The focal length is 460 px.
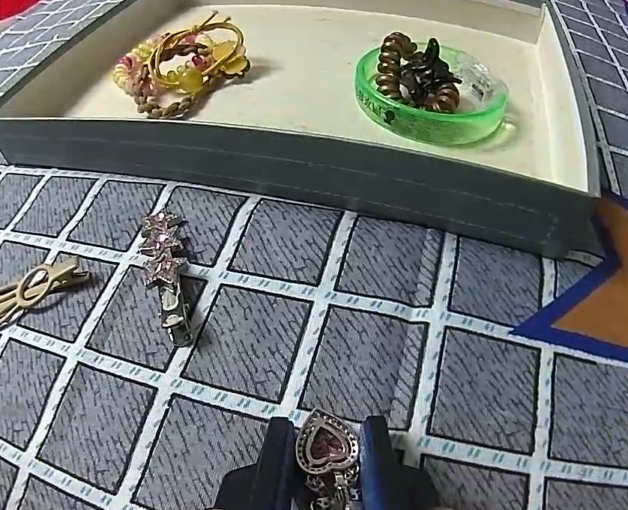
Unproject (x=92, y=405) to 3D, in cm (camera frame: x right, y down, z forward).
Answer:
(-7.4, 4.8, 13.4)

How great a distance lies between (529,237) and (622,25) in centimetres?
37.5

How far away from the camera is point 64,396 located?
136 millimetres

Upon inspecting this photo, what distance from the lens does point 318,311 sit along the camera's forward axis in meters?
0.153

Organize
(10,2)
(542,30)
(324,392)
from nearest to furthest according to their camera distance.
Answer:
(324,392)
(542,30)
(10,2)

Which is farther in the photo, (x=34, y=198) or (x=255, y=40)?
(x=255, y=40)

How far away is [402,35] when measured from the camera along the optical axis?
216 mm

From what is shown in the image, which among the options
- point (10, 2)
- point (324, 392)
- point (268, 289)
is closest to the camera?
point (324, 392)

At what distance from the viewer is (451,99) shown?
7.93 inches

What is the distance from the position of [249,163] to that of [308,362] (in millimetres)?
80

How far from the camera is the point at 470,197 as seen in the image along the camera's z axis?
0.153 m

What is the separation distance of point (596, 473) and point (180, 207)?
0.183 m

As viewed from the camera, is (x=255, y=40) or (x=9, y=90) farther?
(x=255, y=40)

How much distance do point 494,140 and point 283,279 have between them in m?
0.124

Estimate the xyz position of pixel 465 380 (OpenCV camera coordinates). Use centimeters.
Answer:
(4.7, 3.8, 13.4)

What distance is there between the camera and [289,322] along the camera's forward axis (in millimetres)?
151

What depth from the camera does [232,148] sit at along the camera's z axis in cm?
17.0

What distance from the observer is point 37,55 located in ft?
1.090

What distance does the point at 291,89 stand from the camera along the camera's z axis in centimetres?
23.4

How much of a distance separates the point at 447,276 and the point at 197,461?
103mm

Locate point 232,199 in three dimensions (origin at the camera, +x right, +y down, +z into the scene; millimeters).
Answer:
(-33, -23, 186)

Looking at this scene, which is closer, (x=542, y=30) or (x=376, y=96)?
(x=376, y=96)

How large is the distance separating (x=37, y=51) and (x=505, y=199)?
0.408 m
